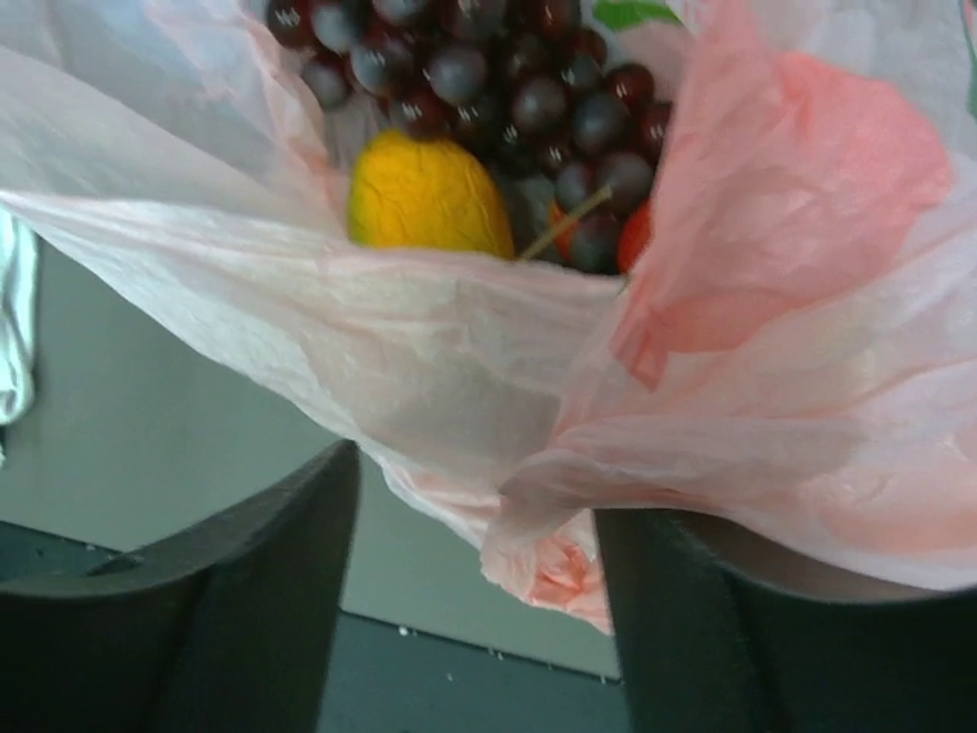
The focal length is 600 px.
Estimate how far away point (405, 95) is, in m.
0.205
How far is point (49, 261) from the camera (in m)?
0.337
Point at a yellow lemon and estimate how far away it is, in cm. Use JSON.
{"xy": [419, 194], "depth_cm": 21.5}
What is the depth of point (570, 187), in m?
0.208
